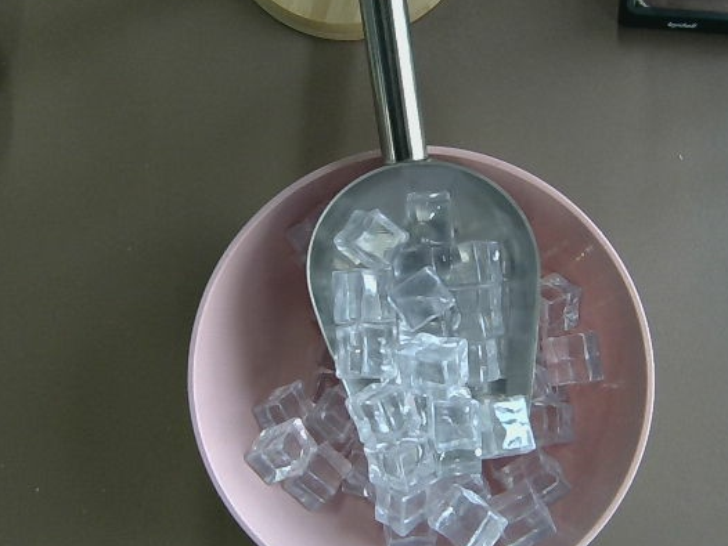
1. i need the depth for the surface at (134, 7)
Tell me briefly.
From the lens, the surface at (134, 7) is about 398 mm away.
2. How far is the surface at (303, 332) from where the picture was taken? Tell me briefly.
The distance from the camera to the surface at (303, 332) is 356 mm.
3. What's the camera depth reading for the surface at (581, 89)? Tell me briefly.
Measured from the camera, the surface at (581, 89) is 367 mm away.
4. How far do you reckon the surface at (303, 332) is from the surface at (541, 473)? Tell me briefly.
Going straight from the surface at (303, 332) to the surface at (541, 473) covers 145 mm.
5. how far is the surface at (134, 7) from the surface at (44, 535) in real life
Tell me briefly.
The distance separating the surface at (44, 535) and the surface at (134, 7) is roughly 320 mm.
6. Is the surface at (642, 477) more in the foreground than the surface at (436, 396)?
nope
